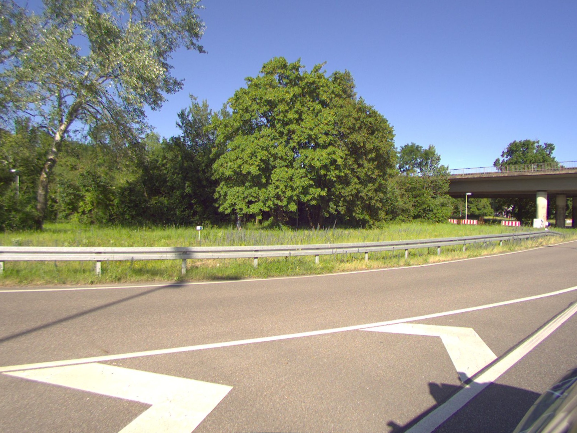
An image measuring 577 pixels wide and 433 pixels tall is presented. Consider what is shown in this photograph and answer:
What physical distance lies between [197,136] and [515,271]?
89.5 ft

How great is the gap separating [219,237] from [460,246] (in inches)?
408

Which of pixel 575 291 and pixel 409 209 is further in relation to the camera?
pixel 409 209

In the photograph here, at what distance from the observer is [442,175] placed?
4842 cm

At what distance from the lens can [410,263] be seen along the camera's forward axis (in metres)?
12.1

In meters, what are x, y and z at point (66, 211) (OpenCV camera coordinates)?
(-18.99, -0.41, 29.71)

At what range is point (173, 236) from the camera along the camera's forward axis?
53.6 ft

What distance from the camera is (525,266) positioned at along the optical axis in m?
11.4

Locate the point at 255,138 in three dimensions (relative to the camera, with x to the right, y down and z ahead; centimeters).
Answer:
(-193, -438, 2068)

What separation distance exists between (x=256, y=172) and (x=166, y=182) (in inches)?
579

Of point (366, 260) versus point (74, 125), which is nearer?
point (366, 260)

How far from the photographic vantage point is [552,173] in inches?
1765

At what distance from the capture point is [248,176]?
20877 mm

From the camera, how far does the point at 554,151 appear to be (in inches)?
2945

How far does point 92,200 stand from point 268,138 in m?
17.5

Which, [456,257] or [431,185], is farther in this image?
[431,185]

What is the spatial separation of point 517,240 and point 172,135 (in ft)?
84.3

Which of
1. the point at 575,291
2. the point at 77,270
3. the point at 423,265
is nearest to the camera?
the point at 575,291

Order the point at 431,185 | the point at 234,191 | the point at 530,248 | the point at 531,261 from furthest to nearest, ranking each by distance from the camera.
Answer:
the point at 431,185 → the point at 234,191 → the point at 530,248 → the point at 531,261

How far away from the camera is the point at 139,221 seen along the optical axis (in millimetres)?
29922

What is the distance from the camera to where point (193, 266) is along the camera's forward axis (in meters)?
9.31

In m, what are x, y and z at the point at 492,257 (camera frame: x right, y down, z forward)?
(7.59, 1.47, 13.80)

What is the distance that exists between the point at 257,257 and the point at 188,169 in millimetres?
21802
